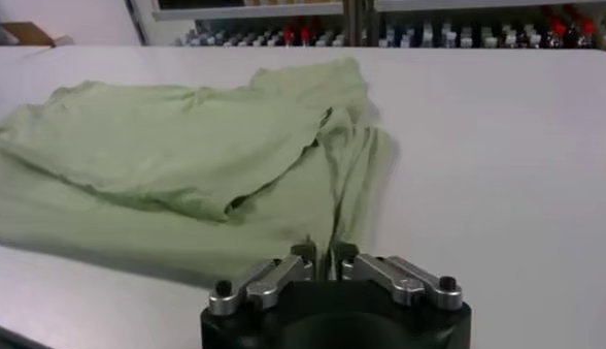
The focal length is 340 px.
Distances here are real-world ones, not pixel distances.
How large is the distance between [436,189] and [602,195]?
13.6 centimetres

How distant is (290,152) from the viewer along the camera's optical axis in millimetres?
373

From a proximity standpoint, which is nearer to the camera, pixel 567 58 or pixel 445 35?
pixel 567 58

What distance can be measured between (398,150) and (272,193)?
0.478ft

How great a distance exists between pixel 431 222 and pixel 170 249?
222 millimetres

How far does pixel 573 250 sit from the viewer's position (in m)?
0.245

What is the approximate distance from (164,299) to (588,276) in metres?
0.307

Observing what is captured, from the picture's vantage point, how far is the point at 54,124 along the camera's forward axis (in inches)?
20.49

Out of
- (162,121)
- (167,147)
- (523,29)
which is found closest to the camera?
(167,147)

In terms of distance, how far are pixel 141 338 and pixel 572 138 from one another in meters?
0.436

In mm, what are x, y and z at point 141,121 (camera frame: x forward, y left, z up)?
(498, 231, 76)

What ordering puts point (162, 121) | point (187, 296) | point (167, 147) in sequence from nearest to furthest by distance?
point (187, 296) < point (167, 147) < point (162, 121)

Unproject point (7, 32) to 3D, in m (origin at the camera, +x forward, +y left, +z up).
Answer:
(2.671, 2.234, 1.072)

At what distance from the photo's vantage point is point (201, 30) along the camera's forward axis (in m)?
1.781

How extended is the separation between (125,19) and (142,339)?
2585 mm

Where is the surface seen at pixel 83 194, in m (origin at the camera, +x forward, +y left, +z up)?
(0.375, 0.236, -0.022)

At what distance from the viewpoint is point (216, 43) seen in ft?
5.101

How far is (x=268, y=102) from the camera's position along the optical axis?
0.483m

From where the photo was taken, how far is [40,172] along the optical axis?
0.418m

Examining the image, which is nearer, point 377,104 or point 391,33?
point 377,104

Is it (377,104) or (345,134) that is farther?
(377,104)

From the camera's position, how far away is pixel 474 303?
8.85 inches

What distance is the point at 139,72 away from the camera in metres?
0.668
